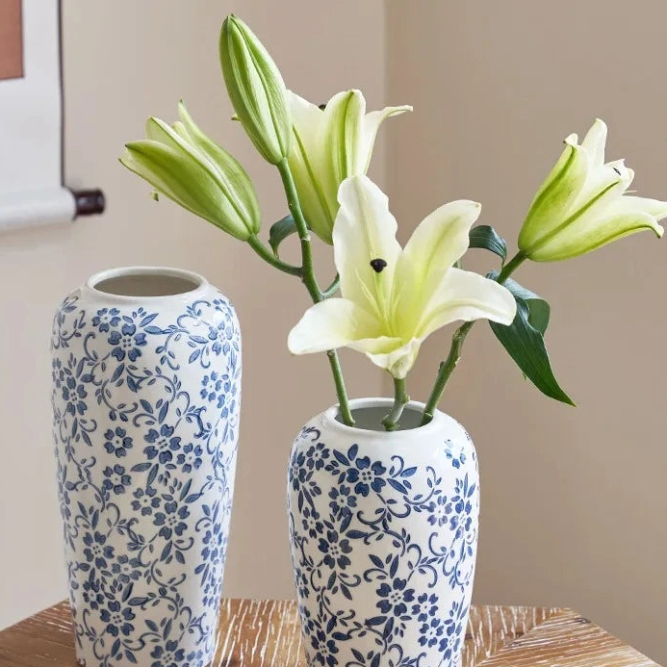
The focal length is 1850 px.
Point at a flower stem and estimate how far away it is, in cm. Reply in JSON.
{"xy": [312, 281], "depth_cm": 138.0}
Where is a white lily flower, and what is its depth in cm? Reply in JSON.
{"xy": [397, 282], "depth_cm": 133.8}
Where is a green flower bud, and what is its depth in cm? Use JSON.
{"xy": [255, 89], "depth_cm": 133.6}
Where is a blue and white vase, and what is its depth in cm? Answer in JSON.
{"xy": [144, 467], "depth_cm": 143.5}
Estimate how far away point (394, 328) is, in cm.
134.4
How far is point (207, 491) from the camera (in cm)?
146.7
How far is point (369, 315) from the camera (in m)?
1.336
